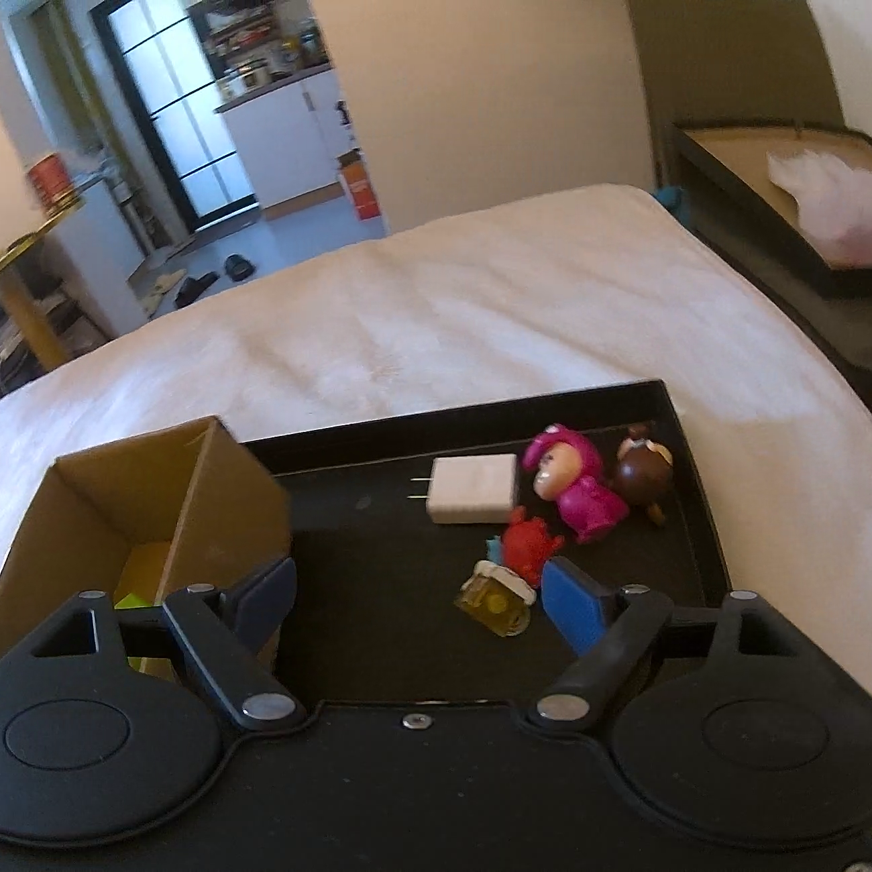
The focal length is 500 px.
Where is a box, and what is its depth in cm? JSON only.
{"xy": [159, 513], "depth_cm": 29.0}
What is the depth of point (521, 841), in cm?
3.6
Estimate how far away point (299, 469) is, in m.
0.333
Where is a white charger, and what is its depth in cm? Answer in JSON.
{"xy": [475, 488], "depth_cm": 26.0}
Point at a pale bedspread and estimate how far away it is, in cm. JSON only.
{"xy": [572, 289], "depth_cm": 40.6}
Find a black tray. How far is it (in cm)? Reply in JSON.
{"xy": [375, 625], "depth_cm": 24.1}
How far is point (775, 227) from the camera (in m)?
0.358
